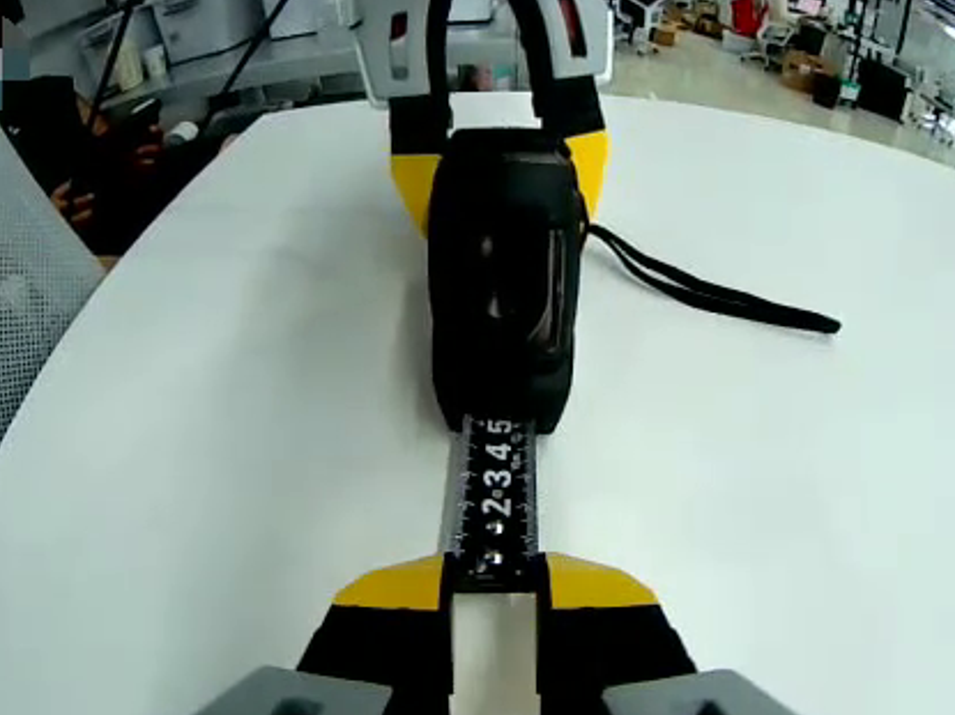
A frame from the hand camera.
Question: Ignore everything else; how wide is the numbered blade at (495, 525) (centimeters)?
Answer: 2.1 centimetres

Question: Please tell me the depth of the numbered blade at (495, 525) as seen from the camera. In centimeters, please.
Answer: 12.3 centimetres

